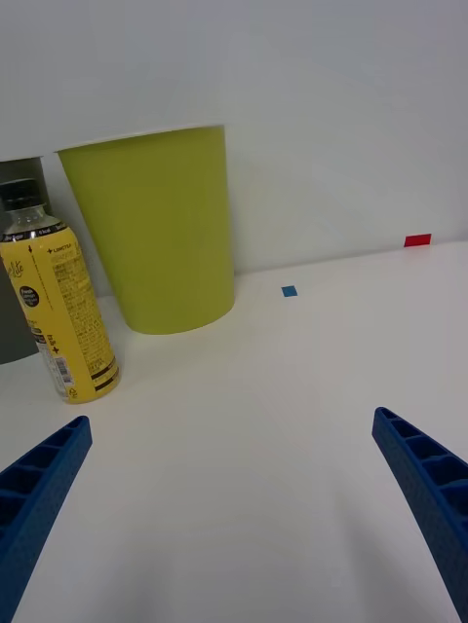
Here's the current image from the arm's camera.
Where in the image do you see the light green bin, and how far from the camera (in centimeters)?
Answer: <160, 235>, 41.9 cm
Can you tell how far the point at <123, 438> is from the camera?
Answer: 31.8 cm
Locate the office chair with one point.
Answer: I can't spot any office chair.
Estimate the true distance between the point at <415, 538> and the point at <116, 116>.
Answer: 56.9 cm
